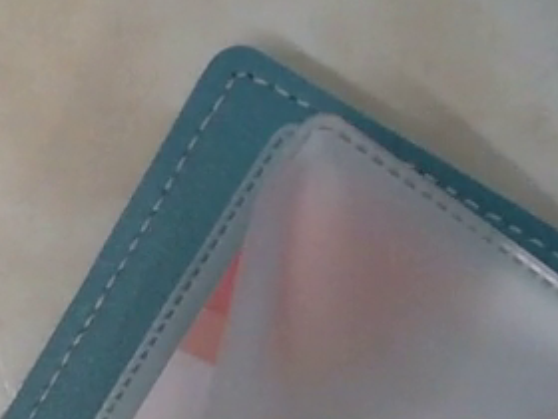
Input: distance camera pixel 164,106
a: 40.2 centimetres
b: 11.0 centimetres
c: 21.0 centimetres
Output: b: 11.0 centimetres
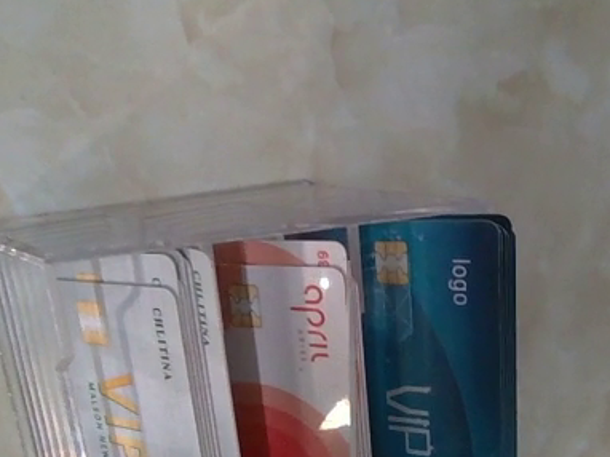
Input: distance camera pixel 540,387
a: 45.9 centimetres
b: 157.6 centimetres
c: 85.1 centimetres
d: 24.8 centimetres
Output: d: 24.8 centimetres
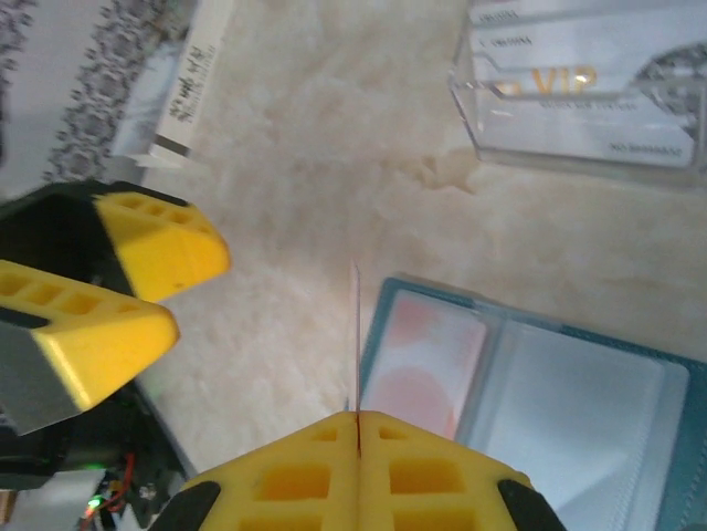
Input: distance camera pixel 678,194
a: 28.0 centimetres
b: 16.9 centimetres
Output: b: 16.9 centimetres
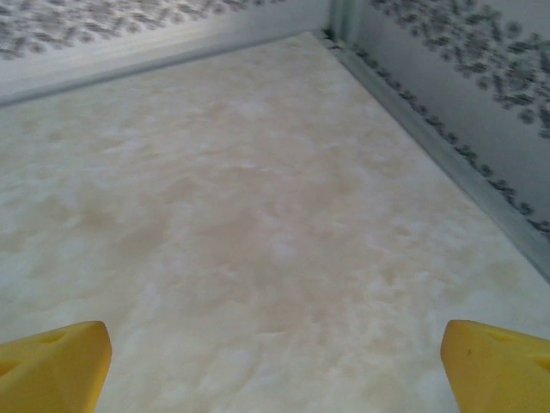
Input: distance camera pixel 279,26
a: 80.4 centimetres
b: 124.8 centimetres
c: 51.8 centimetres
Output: c: 51.8 centimetres
